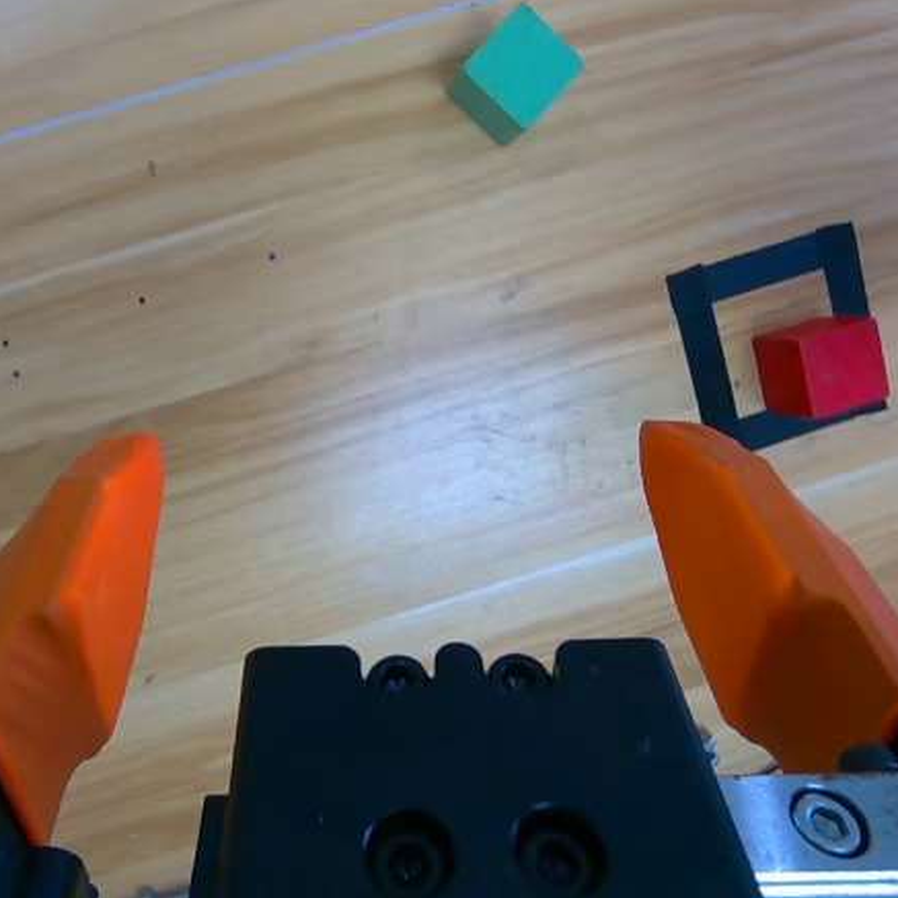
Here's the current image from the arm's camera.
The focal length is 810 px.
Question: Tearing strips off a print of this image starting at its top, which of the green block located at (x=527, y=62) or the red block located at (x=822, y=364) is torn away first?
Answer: The green block.

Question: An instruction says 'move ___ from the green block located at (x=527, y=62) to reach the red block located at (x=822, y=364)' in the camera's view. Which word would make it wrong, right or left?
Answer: Left.

